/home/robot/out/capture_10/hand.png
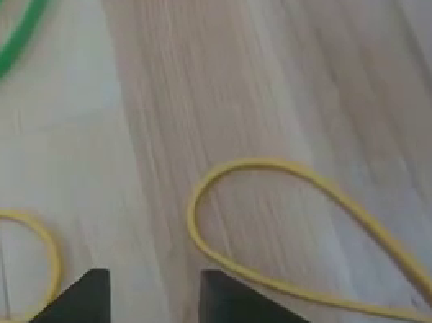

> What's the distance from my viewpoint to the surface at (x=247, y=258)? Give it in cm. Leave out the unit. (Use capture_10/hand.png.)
13.6
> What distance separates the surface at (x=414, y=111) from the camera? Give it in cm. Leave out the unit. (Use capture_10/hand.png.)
14.5
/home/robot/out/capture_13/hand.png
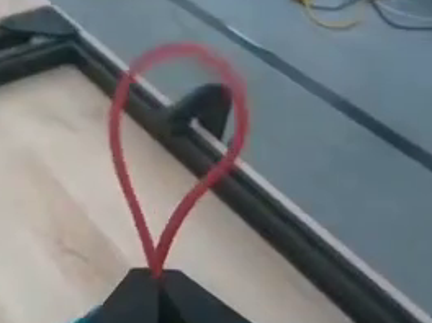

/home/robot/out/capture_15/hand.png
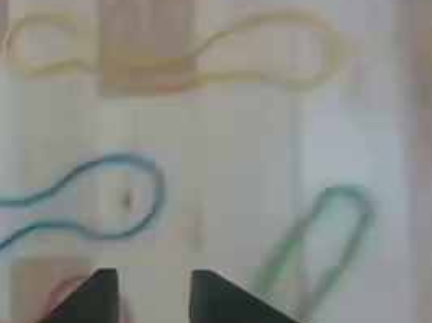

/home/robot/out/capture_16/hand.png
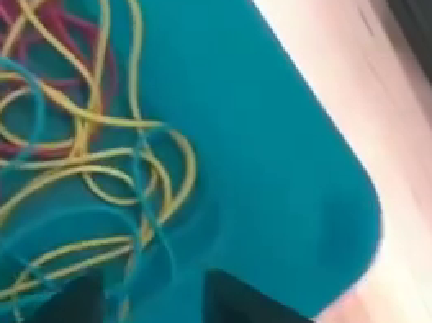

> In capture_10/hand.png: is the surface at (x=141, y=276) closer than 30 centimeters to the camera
Yep
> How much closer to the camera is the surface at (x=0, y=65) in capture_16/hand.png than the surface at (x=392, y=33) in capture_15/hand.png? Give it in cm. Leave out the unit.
9.9
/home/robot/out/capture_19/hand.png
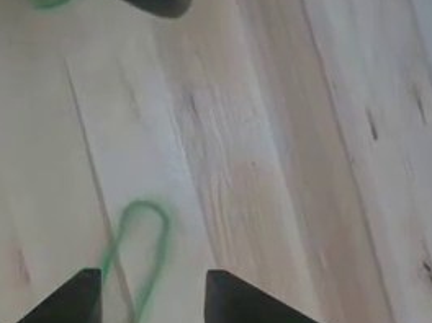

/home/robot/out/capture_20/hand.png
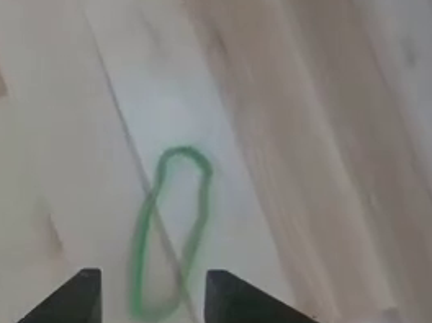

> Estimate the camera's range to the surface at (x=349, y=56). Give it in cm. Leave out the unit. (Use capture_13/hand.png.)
240.7
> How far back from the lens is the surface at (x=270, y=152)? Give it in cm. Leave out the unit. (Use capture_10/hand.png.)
14.4
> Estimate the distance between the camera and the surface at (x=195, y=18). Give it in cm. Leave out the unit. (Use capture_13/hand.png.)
244.3
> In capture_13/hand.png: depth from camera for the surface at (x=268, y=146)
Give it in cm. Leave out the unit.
187.2
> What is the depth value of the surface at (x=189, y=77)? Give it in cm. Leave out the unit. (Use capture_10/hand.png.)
15.4
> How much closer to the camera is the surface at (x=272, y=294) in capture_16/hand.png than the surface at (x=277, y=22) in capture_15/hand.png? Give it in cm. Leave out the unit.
11.2
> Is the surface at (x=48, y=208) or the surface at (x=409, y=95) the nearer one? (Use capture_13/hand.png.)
surface at (x=48, y=208)
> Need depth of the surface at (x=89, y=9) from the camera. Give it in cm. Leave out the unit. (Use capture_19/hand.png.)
25.4
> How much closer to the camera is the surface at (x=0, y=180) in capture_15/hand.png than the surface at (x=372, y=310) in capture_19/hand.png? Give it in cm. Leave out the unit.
3.9
